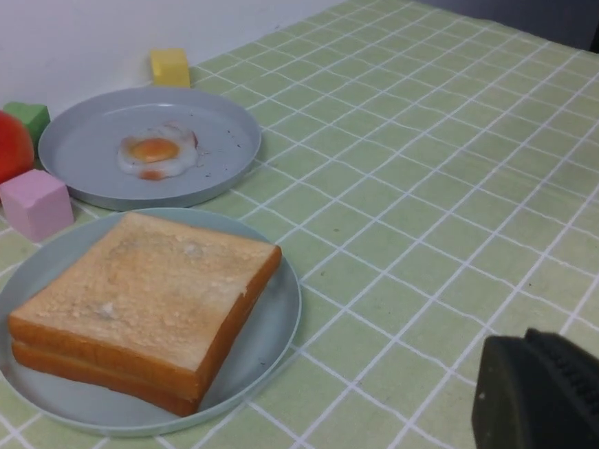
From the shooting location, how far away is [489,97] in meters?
0.67

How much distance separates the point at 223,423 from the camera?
34.3cm

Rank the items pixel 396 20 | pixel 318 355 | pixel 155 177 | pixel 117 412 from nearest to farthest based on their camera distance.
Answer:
1. pixel 117 412
2. pixel 318 355
3. pixel 155 177
4. pixel 396 20

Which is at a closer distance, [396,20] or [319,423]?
[319,423]

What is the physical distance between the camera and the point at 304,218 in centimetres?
49.3

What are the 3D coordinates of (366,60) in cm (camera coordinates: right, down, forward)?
(7.8, -19.3, 73.2)

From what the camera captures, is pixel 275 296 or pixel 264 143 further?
pixel 264 143

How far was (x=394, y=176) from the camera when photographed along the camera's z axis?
0.54 m

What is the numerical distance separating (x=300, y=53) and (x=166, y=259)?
16.89 inches

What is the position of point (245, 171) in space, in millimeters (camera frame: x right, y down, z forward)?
(-45, -44, 517)

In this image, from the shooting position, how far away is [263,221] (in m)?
0.49

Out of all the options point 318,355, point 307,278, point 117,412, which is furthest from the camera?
point 307,278

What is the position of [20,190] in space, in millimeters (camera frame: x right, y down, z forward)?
(-202, -25, 446)

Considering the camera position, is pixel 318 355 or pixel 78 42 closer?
pixel 318 355

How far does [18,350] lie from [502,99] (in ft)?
1.74

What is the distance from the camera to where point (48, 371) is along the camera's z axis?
35.6 cm

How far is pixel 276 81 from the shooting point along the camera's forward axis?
68.1 centimetres

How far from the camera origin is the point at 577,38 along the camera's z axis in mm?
1740

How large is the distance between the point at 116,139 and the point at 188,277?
241 millimetres

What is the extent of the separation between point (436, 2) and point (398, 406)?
0.88 meters

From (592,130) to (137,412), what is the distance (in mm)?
508

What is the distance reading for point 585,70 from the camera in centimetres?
73.2

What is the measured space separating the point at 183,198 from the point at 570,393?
412 mm
